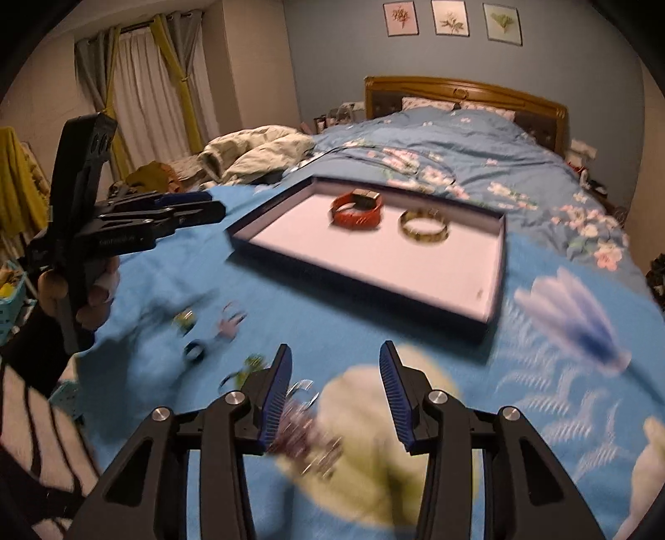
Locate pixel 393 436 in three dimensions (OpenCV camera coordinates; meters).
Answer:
(0.037, 0.091, 0.135)

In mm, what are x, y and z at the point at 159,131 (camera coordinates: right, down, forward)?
(-1697, -1521, 1693)

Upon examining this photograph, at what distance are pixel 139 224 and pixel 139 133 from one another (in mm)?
2620

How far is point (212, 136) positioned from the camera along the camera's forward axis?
85.01 inches

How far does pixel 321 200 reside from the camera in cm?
37.9

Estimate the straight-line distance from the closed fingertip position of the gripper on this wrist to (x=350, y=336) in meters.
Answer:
0.069

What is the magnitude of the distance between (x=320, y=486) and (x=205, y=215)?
204 mm

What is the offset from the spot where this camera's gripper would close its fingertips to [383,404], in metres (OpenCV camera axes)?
(0.031, 0.039, 0.023)

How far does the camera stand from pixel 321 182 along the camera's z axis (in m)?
0.386

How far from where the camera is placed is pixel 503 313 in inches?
7.51

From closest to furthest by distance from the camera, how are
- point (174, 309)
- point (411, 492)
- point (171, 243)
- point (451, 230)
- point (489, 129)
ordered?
point (411, 492) → point (174, 309) → point (451, 230) → point (171, 243) → point (489, 129)

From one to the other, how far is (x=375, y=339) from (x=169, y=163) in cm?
268.8

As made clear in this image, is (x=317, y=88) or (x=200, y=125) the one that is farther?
(x=317, y=88)

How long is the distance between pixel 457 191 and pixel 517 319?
1.879ft

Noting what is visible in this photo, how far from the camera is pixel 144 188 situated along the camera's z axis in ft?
4.958

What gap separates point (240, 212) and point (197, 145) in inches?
95.67

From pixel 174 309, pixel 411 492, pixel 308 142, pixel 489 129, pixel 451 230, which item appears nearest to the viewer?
pixel 411 492

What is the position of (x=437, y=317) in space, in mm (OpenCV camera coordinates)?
(76, 22, 178)

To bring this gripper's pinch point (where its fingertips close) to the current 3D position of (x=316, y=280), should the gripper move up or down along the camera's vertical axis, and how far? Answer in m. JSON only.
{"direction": "up", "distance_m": 0.044}

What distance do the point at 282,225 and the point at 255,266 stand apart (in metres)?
0.087

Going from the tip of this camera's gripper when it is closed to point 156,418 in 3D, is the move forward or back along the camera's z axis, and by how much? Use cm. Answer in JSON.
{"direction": "back", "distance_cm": 6.9}

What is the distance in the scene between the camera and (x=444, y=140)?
915mm

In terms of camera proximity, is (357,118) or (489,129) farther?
(357,118)

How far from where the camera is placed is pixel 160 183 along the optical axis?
61.66 inches

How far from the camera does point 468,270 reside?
234 mm

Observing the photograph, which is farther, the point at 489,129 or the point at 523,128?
the point at 523,128

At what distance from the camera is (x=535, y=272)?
0.717ft
